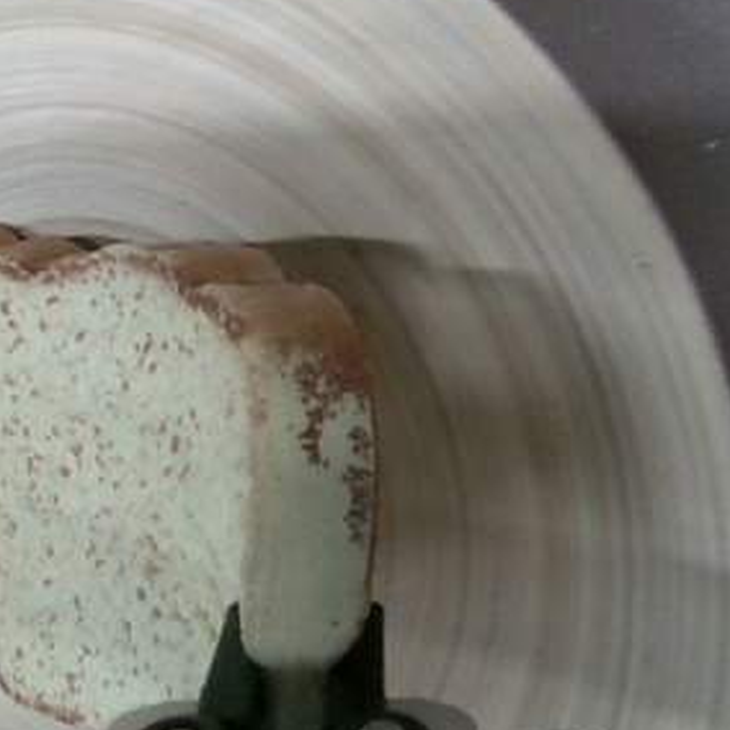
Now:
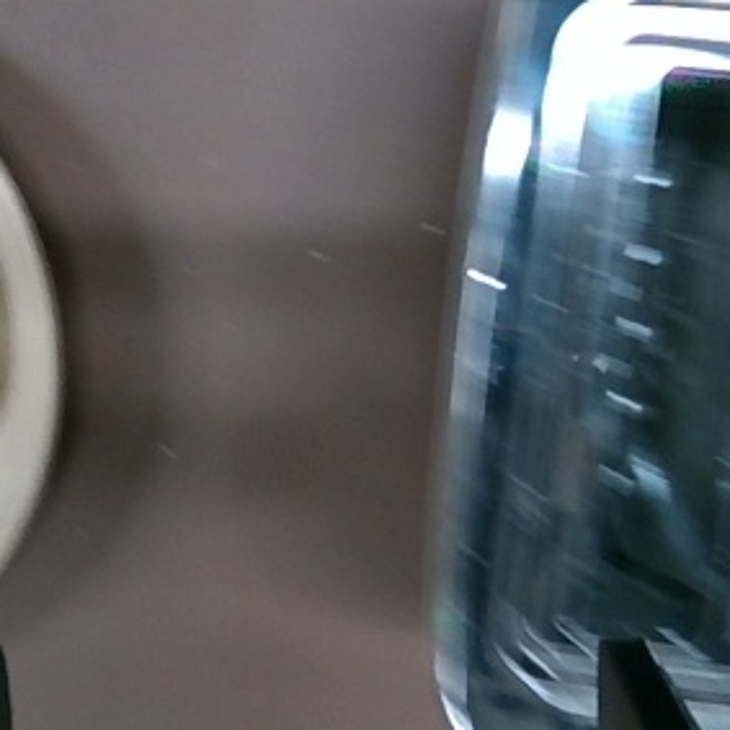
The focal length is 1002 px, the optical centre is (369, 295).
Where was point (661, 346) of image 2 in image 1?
out of view
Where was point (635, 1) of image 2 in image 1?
out of view
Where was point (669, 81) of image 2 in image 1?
out of view
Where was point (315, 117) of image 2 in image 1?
out of view
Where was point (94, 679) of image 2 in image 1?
out of view
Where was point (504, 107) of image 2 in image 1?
out of view
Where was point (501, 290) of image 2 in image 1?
out of view
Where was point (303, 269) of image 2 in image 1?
out of view
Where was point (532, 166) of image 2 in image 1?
out of view
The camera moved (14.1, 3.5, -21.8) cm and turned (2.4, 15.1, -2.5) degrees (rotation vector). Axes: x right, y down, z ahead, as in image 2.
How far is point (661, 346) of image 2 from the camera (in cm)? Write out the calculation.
Match in image 1: out of view, so can't triangulate
Depth by eye ~ 30.4 cm
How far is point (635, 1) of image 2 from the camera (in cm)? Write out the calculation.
Match in image 1: out of view, so can't triangulate
Depth by eye ~ 21.9 cm
